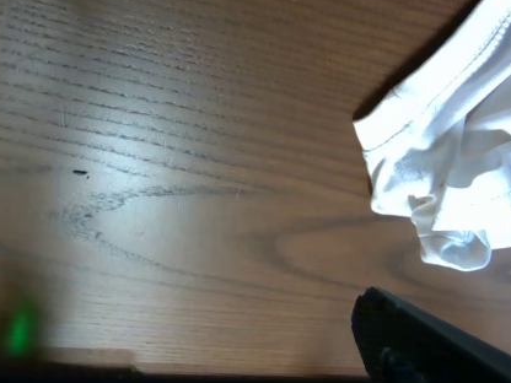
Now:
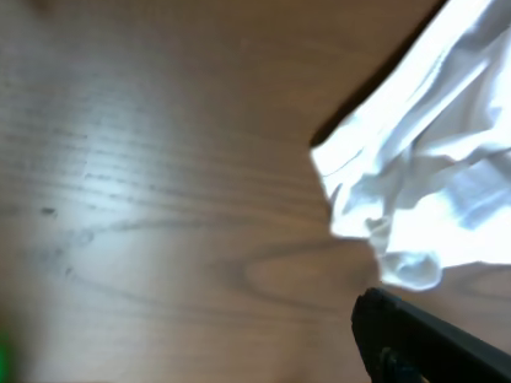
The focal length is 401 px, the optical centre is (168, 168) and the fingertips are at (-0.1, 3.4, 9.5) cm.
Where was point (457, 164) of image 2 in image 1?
out of view
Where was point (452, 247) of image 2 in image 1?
[505, 228]
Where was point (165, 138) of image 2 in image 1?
[204, 99]
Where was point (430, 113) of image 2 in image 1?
[489, 84]
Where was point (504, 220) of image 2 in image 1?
out of view
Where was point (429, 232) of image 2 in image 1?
[480, 212]
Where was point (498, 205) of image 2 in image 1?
out of view
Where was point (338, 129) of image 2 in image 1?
[384, 101]
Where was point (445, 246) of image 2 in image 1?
[496, 226]
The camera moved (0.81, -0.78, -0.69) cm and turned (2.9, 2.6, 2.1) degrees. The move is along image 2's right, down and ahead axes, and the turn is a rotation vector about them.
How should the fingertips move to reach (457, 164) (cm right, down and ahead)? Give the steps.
Same point in image 1: out of view, so can't triangulate
Estimated depth ≈ 20.0 cm
Right of the camera ≈ 14.6 cm
Down from the camera ≈ -0.2 cm
From the fingertips = (right, down, depth) − fingertips = (14.6, -0.2, 20.0) − (-0.1, 3.4, 9.5) = (14.7, -3.6, 10.5) cm
Is that point where the fingertips would close? no
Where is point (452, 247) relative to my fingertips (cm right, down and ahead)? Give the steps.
Same point in image 1: (505, 228)
Lens distortion: small
Corrected for the turn = (505, 228) rotated by (-2.9, -2.6, -2.1) degrees = (480, 235)
Shift in x = 480 − 452 = 28 px
Pixels from centre = 480 − 168 = 312 px
Depth = (focal length × move right − pixels from centre × move ahead) / shift = (401 × 0.81 − 312 × (-0.69)) / 28 = (324.81 − (-215.28)) / 28 = 540.09 / 28 = 19.3 cm
Right of the camera ≈ 13.9 cm
Down from the camera ≈ 3.9 cm
From the fingertips = (right, down, depth) − fingertips = (13.9, 3.9, 19.3) − (-0.1, 3.4, 9.5) = (14.0, 0.5, 9.8) cm
Is that point where the fingertips would close? no
